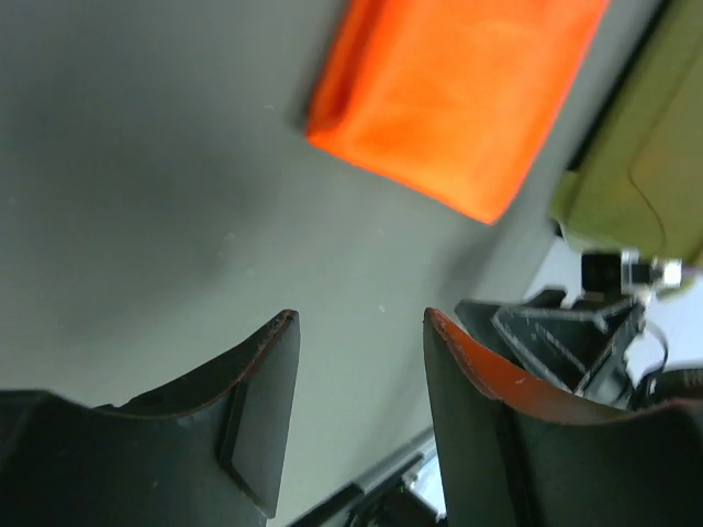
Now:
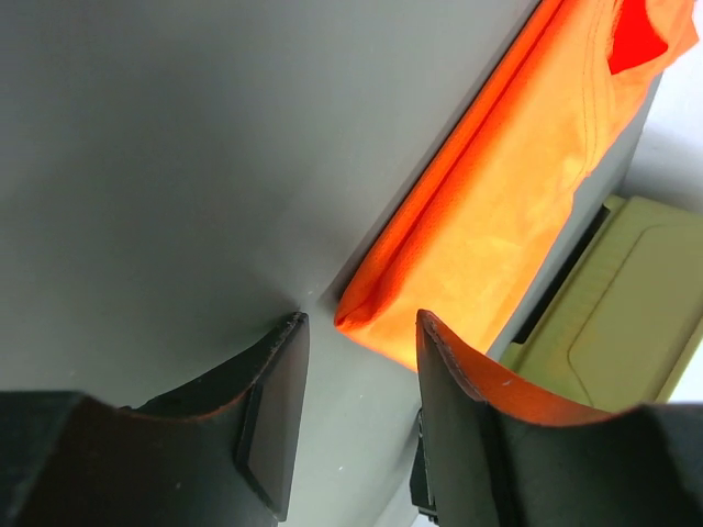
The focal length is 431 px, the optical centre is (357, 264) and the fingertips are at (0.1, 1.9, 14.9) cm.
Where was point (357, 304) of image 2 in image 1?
[325, 115]
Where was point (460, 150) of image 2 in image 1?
out of view
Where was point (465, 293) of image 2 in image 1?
[474, 100]
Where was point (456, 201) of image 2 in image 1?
out of view
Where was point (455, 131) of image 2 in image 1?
out of view
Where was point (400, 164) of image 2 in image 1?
out of view
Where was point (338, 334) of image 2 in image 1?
[313, 148]
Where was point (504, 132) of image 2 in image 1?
out of view
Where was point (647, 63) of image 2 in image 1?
out of view
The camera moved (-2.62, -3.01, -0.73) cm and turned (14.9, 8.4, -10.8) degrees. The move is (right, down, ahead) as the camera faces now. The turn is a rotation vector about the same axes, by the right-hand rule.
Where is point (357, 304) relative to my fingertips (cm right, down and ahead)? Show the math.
Match in image 1: (325, 115)
Lens distortion: small
Corrected for the turn = (325, 115) rotated by (-14.9, -8.4, 10.8) degrees = (281, 222)
Shift in y = 222 - 304 = -82 px
Pixels from centre = 222 - 264 = -42 px
Depth = (focal length × move down - pixels from centre × move ahead) / shift = (431 × (-3.01) - (-42) × (-0.73)) / (-82) = (-1297.31 - 30.66) / (-82) = -1327.97 / (-82) = 16.2 cm
Right of the camera = (x - centre x) × depth / focal length = (357 - 357) × 16.2 / 431 = 0.0 cm
Down from the camera = (y - centre y) × depth / focal length = (304 - 264) × 16.2 / 431 = 1.5 cm
From the fingertips = (right, down, depth) - fingertips = (0.0, 1.5, 16.2) - (0.1, 1.9, 14.9) = (-0.1, -0.4, 1.3) cm
Between the fingers? maybe
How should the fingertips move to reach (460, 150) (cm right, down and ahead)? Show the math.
Match in image 1: out of view, so can't triangulate
Estimated depth ≈ 17.0 cm
Right of the camera = (x - centre x) × depth / focal length = (460 - 357) × 17.0 / 431 = 4.1 cm
Down from the camera = (y - centre y) × depth / focal length = (150 - 264) × 17.0 / 431 = -4.5 cm
From the fingertips = (right, down, depth) - fingertips = (4.1, -4.5, 17.0) - (0.1, 1.9, 14.9) = (4.0, -6.4, 2.1) cm
Between the fingers? no
